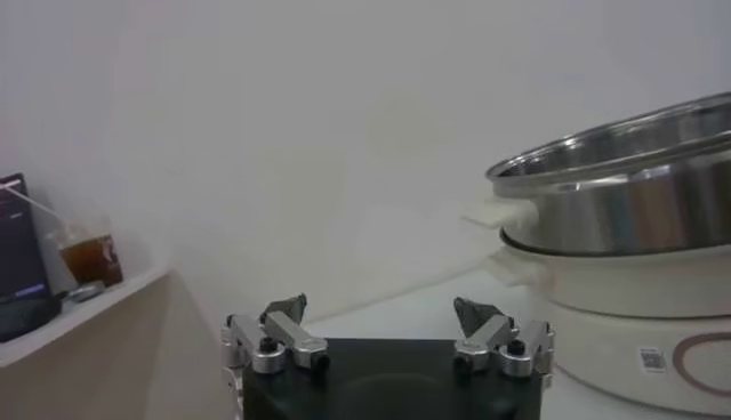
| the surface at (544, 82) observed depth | 68.3cm |
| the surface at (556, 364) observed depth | 41.6cm |
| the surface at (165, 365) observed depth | 77.1cm |
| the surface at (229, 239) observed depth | 73.5cm |
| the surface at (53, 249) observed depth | 71.5cm |
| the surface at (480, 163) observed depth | 71.2cm |
